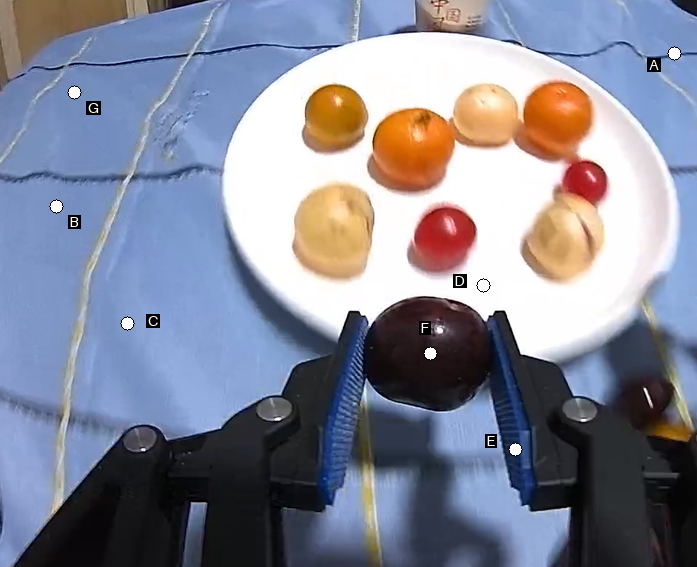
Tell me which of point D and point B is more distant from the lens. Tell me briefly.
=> Point B.
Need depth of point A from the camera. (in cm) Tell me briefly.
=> Maybe 34.2 cm.
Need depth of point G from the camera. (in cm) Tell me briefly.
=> Around 34.5 cm.
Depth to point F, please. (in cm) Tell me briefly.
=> Estimated at 10.4 cm.
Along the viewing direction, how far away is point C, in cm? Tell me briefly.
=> Looks like 22.3 cm.
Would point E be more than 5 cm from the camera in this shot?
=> yes
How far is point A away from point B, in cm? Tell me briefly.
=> My estimate is 59.7 cm.
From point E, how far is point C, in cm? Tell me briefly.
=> That's roughly 20.9 cm.
